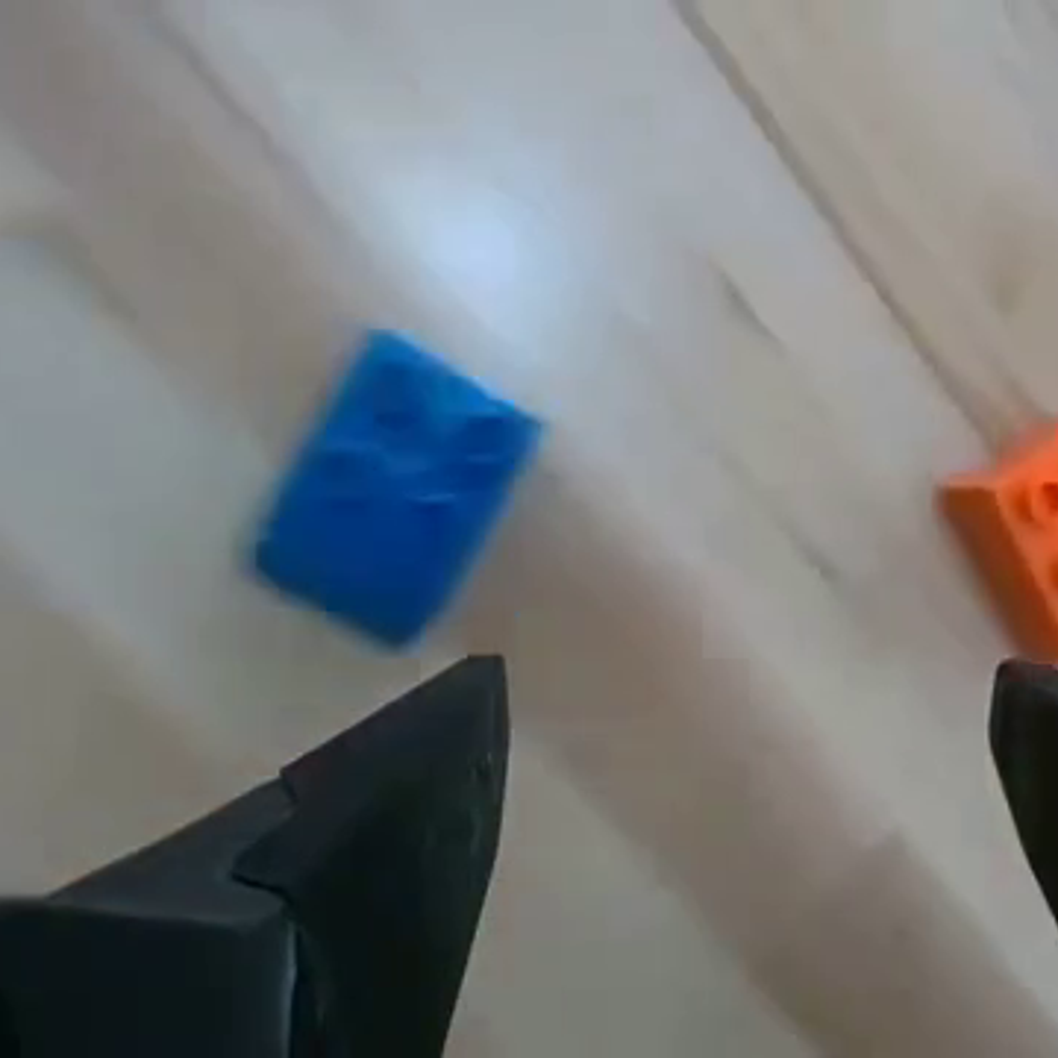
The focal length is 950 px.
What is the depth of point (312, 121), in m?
0.166
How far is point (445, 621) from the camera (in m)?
0.176
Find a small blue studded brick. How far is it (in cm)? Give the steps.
Pixel: (392, 480)
Opposite edges: (323, 613), (462, 375)
Apparent size = sqrt((462 - 323)^2 + (613 - 375)^2) = 276 px
Actual size: about 4.5 cm
Distance from the camera = focal length * actual size / apparent size = 950 * 4.5 / 276 = 15.5 cm
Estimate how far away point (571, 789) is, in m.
0.184
